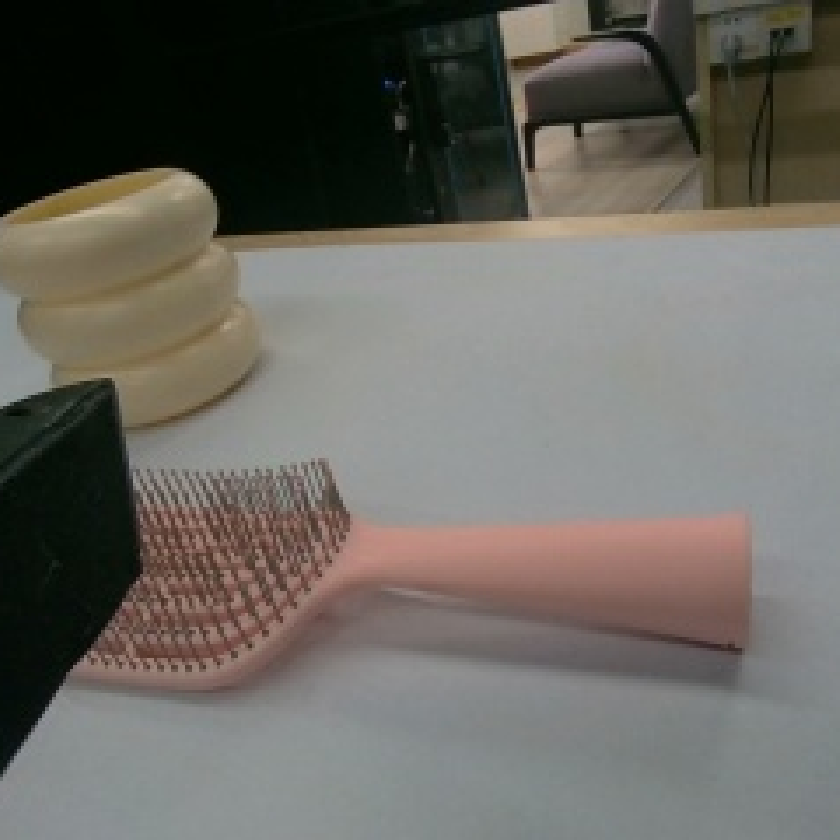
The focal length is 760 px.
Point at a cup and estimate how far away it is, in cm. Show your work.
Position in the image: (127, 292)
Opposite edges: (24, 338), (236, 263)
Apparent size = √((236 − 24)² + (338 − 263)²) = 225 px
Actual size ≈ 9.7 cm
Depth = focal length × actual size / apparent size = 760 × 9.7 / 225 = 32.8 cm
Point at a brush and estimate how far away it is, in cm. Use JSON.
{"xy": [411, 568], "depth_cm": 19.9}
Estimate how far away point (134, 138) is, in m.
1.04
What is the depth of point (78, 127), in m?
0.95
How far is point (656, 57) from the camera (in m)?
3.17
